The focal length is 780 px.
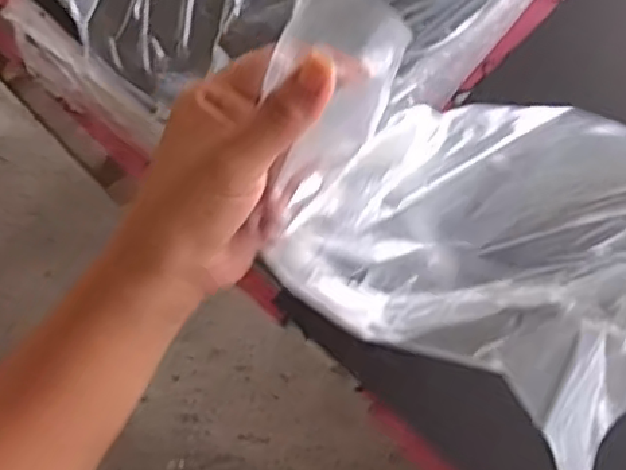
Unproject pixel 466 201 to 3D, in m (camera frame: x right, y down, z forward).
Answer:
(0.081, -0.018, 0.410)

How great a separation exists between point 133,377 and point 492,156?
211mm

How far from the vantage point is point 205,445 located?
1335 mm

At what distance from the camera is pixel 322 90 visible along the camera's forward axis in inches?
11.61

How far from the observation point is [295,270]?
35.5 cm

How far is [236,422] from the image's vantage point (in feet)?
4.408

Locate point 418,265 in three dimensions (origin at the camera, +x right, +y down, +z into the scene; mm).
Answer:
(54, 15, 399)

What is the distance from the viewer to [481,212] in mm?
410

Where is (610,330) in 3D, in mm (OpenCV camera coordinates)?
(126, 40, 332)

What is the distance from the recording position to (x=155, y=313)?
0.335 meters

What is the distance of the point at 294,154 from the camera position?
0.320 meters

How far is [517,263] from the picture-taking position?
0.396m

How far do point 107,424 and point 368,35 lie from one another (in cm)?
20.0

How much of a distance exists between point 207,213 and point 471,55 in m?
0.325

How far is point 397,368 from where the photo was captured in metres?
0.530
